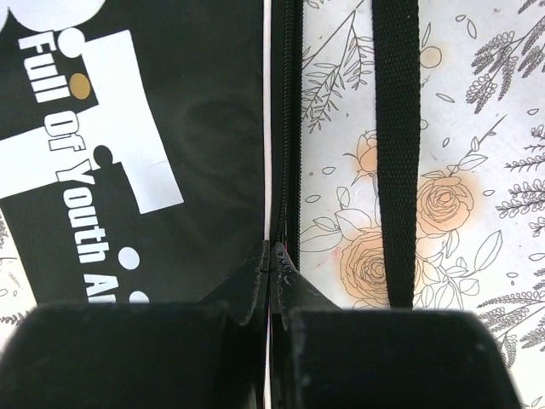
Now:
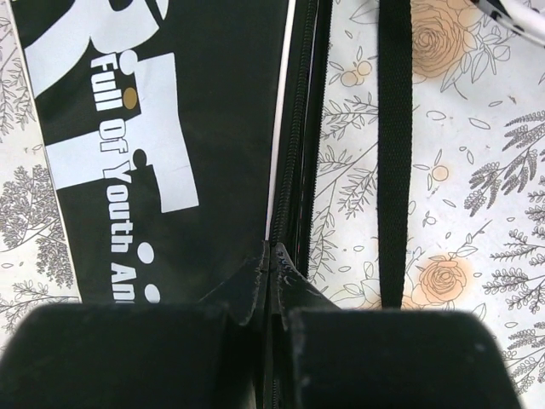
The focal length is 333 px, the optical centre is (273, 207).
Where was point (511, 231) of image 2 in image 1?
[534, 128]
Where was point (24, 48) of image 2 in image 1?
out of view
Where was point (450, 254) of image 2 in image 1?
[449, 168]
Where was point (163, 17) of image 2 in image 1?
out of view
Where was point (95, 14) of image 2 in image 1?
out of view
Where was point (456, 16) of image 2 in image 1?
out of view
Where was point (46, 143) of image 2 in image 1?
out of view
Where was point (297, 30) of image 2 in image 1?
out of view
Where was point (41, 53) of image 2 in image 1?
out of view
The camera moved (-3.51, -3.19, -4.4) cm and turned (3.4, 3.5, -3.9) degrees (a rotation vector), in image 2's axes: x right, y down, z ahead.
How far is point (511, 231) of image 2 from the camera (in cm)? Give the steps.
Same point in image 1: (534, 128)
Lens distortion: small
Corrected for the turn = (534, 128) rotated by (-3.4, -3.5, 3.9) degrees = (504, 168)
Shift in y = 168 − 231 = -63 px
Pixels from centre = 168 − 207 = -39 px
Depth = (focal length × move down − pixels from centre × move ahead) ÷ shift = (333 × (-3.19) − (-39) × (-4.4)) ÷ (-63) = (-1062.27 − 171.6) ÷ (-63) = -1233.87 ÷ (-63) = 19.6 cm
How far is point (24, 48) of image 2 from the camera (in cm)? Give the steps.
Same point in image 1: out of view, so can't triangulate
Estimated depth ≈ 21.0 cm
